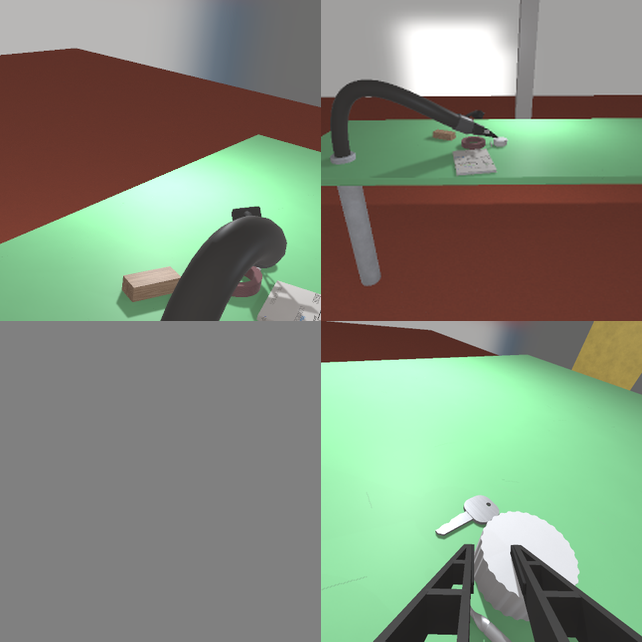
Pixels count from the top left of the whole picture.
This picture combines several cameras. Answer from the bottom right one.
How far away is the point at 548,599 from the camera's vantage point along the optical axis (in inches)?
2.85

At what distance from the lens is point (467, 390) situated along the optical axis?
390 millimetres

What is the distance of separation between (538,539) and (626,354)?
7.371ft

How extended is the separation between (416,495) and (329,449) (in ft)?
0.312

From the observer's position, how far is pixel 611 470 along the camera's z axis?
27.9cm

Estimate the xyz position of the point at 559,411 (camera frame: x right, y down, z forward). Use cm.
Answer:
(14.8, -13.3, 41.4)

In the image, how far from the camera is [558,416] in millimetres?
390

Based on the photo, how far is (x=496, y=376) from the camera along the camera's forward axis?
1.689 ft

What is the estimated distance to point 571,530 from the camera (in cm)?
18.0

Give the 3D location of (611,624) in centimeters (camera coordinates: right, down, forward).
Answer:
(3.7, 4.1, 6.2)

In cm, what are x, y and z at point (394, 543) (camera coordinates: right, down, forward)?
(-5.6, 4.0, 13.4)

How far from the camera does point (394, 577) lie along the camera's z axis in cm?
11.9

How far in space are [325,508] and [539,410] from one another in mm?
359

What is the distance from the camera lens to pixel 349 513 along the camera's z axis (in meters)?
0.142

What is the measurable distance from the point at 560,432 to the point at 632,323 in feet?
6.630

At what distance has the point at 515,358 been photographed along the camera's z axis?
0.759 meters
